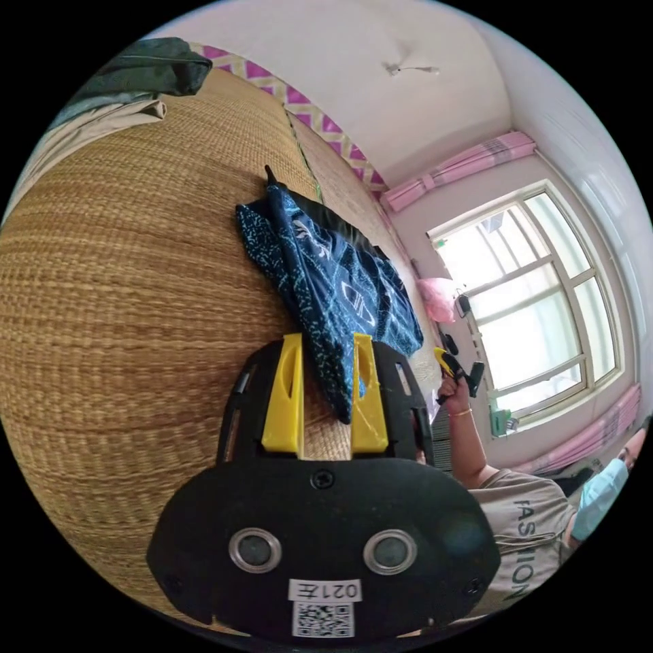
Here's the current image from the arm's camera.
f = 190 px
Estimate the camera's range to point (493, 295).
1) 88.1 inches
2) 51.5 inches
2)
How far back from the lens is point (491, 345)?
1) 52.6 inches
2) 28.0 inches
1)
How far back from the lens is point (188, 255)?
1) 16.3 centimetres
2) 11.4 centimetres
2)
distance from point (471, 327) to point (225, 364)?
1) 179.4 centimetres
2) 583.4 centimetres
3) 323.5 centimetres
1)
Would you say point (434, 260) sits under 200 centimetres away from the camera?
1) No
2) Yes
2)
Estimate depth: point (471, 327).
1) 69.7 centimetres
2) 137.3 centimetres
2)
